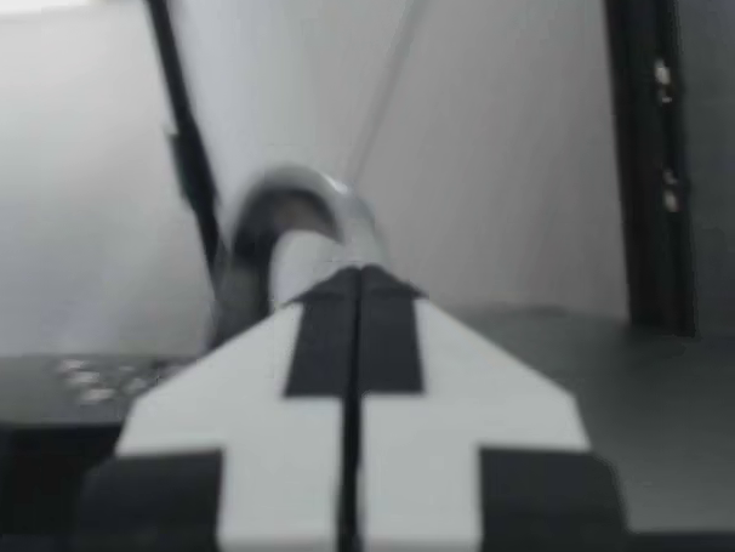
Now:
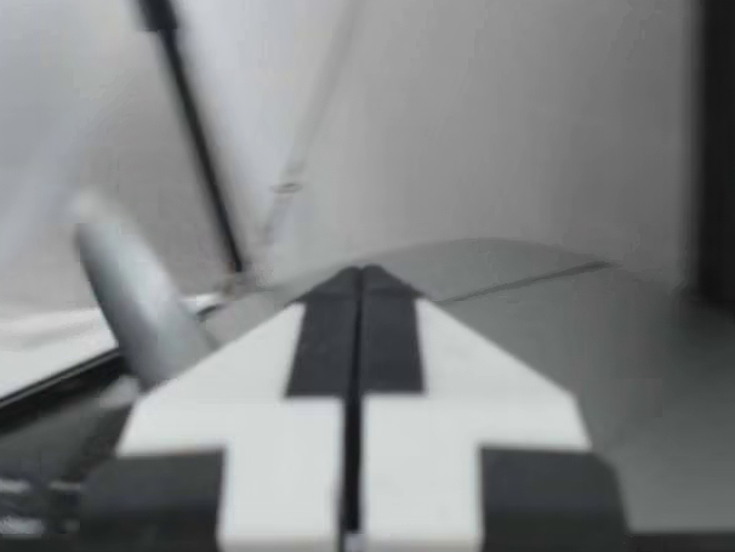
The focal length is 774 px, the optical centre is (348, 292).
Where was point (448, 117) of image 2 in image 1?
[430, 237]
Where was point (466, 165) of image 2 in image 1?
[448, 277]
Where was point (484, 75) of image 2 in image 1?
[455, 194]
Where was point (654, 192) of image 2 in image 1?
[597, 262]
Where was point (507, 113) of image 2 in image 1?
[476, 222]
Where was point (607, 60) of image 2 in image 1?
[546, 160]
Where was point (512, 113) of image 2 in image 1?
[480, 221]
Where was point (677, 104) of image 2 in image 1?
[602, 184]
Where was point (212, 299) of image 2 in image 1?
hidden
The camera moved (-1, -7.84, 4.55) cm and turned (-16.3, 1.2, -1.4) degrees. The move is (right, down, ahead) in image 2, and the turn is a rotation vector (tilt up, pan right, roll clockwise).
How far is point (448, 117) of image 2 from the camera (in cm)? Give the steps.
Same point in image 1: (430, 237)
Lens distortion: small
With the camera's turn undone = (430, 237) rotated by (16.3, -1.2, 1.4) degrees = (422, 7)
Shift in y = 7 − 117 = -110 px
Pixels from centre = 7 − 292 = -285 px
Depth = (focal length × move down − pixels from centre × move ahead) ÷ shift = (774 × (-7.84) − (-285) × 4.55) ÷ (-110) = (-6068.16 − (-1296.75)) ÷ (-110) = -4771.41 ÷ (-110) = 43.4 cm
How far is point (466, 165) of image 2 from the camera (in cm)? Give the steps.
Same point in image 1: (448, 277)
Lens distortion: small
With the camera's turn undone = (448, 277) rotated by (16.3, -1.2, 1.4) degrees = (439, 52)
Shift in y = 52 − 165 = -113 px
Pixels from centre = 52 − 292 = -240 px
Depth = (focal length × move down − pixels from centre × move ahead) ÷ shift = (774 × (-7.84) − (-240) × 4.55) ÷ (-113) = (-6068.16 − (-1092)) ÷ (-113) = -4976.16 ÷ (-113) = 44.0 cm
